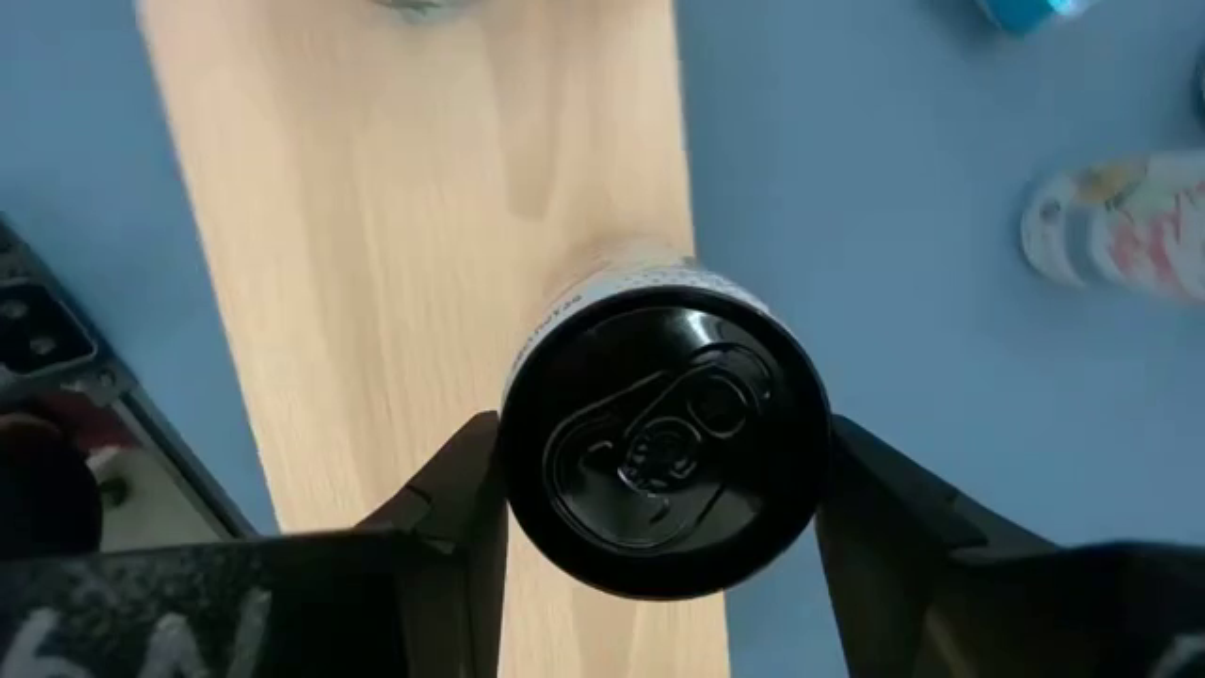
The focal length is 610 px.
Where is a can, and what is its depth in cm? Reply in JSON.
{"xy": [663, 430], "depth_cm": 9.7}
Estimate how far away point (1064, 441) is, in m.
0.289
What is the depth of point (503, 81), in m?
0.226
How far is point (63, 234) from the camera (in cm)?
28.9
